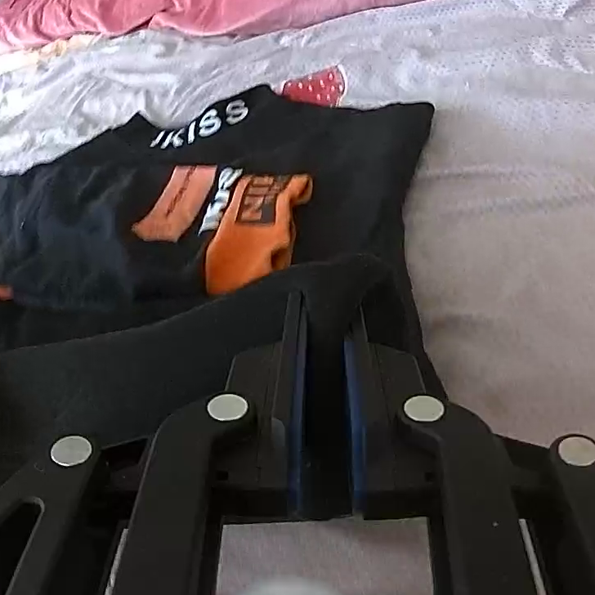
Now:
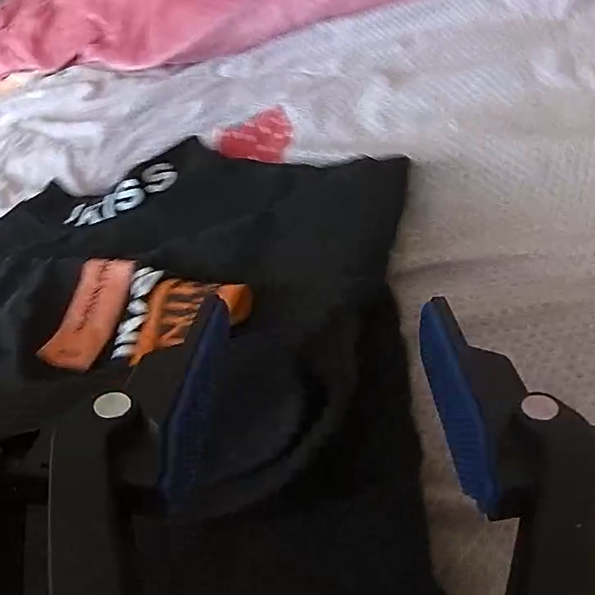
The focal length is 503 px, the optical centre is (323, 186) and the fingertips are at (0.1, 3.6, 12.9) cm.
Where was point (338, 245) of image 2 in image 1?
[378, 155]
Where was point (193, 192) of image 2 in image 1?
[263, 123]
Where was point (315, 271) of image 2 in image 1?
[360, 176]
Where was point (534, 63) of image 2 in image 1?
[531, 48]
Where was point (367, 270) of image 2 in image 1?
[398, 177]
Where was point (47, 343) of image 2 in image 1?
[138, 223]
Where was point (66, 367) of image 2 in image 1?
[157, 239]
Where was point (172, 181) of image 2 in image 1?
[246, 114]
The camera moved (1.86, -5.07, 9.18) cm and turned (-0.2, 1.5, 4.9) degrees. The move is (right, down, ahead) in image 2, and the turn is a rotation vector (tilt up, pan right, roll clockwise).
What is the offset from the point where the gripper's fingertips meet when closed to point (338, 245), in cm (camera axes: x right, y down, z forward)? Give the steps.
Match in image 1: (378, 155)
Lens distortion: small
With the camera's turn undone = (378, 155) rotated by (0.2, -1.5, -4.9) degrees = (362, 149)
Disparity in y = 149 - 245 = -96 px
Pixels from centre = 149 - 186 = -37 px
Depth = (focal length * move down - pixels from centre * move ahead) / disparity = (503 * (-5.07) - (-37) * 9.18) / (-96) = (-2550.21 - (-339.66)) / (-96) = -2210.55 / (-96) = 23.0 cm
Right of the camera = (x - centre x) * depth / focal length = (338 - 323) * 23.0 / 503 = 0.7 cm
Down from the camera = (y - centre y) * depth / focal length = (245 - 186) * 23.0 / 503 = 2.7 cm
From the fingertips = (right, down, depth) - fingertips = (0.7, 2.7, 23.0) - (0.1, 3.6, 12.9) = (0.6, -0.9, 10.1) cm
Would closing now pinch that exact spot? no
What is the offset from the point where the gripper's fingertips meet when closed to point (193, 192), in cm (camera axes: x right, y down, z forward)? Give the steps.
Match in image 1: (263, 123)
Lens distortion: small
With the camera's turn undone = (263, 123) rotated by (0.2, -1.5, -4.9) degrees = (244, 127)
Disparity in y = 127 - 192 = -65 px
Pixels from centre = 127 - 186 = -59 px
Depth = (focal length * move down - pixels from centre * move ahead) / disparity = (503 * (-5.07) - (-59) * 9.18) / (-65) = (-2550.21 - (-541.62)) / (-65) = -2008.59 / (-65) = 30.9 cm
Right of the camera: about -8.2 cm
Down from the camera: about 0.4 cm
From the fingertips = (right, down, depth) - fingertips = (-8.2, 0.4, 30.9) - (0.1, 3.6, 12.9) = (-8.3, -3.2, 18.0) cm
Would closing now pinch that exact spot? no
